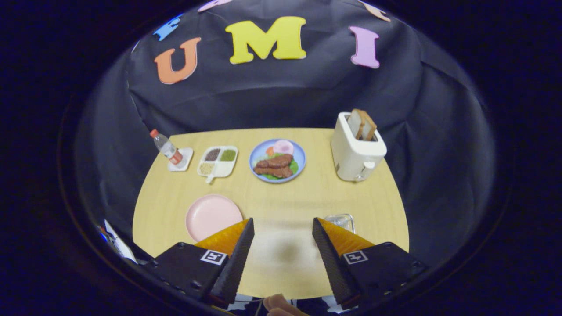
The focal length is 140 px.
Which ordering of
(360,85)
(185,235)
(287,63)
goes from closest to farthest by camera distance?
(185,235) < (287,63) < (360,85)

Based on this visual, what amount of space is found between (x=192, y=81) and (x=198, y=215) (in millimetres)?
726

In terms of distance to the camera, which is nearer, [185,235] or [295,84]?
[185,235]

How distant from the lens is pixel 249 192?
459mm

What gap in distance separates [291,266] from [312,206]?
0.230m

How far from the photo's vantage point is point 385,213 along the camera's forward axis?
0.369 m

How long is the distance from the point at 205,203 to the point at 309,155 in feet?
1.447

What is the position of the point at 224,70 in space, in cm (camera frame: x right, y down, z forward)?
(-29.0, -49.5, 48.9)

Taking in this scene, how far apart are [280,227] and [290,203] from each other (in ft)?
0.303

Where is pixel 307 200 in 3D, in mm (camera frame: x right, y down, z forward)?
(70, 144, 431)

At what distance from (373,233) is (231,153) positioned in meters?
0.633

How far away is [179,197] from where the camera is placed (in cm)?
43.1

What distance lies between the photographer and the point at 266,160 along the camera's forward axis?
49.8cm

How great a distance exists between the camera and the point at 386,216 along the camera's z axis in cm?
36.3

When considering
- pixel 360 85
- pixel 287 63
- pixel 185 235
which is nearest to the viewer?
pixel 185 235

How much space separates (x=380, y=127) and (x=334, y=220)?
2.466ft

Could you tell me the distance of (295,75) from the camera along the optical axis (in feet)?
1.744

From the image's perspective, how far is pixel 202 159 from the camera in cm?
53.5

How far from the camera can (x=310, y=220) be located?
38.8cm

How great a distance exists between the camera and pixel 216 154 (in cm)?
55.3

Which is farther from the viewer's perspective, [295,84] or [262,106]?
[262,106]

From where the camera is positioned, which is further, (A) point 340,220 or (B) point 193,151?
(B) point 193,151

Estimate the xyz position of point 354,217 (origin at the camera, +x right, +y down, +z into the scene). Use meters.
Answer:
(0.222, 0.204, 0.380)
